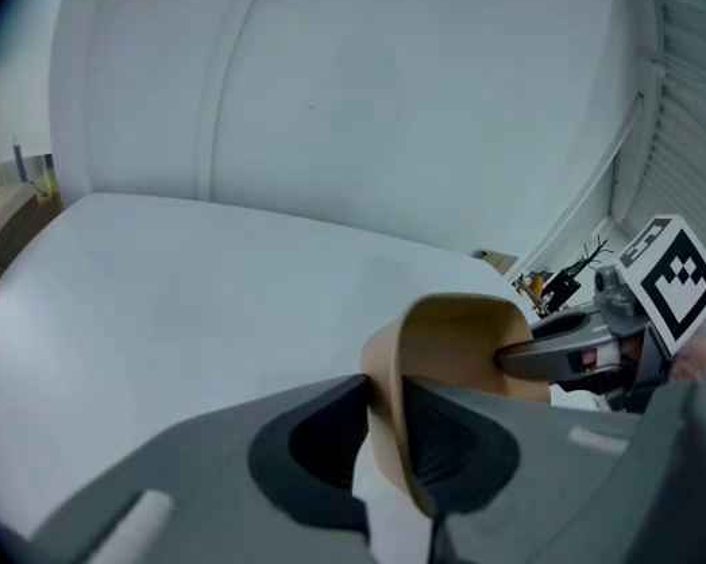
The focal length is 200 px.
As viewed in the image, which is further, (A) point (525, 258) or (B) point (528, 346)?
(A) point (525, 258)

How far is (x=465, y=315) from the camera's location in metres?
0.149

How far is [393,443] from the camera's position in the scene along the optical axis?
0.085m

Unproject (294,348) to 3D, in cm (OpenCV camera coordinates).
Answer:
(-6.4, 7.3, 21.6)

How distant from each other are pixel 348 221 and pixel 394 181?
160 millimetres

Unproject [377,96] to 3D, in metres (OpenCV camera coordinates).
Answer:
(0.039, -0.372, 0.317)

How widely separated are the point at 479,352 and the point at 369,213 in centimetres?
45.8

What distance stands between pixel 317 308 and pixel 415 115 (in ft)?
1.494

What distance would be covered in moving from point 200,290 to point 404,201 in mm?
511

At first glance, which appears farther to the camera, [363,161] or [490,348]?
[363,161]

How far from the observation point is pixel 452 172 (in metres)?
0.499

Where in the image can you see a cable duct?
[226, 51]

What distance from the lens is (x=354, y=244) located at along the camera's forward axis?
16.01 inches

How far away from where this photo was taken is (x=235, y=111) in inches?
10.74

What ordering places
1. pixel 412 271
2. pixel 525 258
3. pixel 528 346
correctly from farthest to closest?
pixel 525 258
pixel 412 271
pixel 528 346

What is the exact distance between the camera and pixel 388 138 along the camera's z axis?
0.390 meters

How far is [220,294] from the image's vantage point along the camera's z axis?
0.742ft

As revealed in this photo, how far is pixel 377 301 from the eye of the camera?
1.024ft
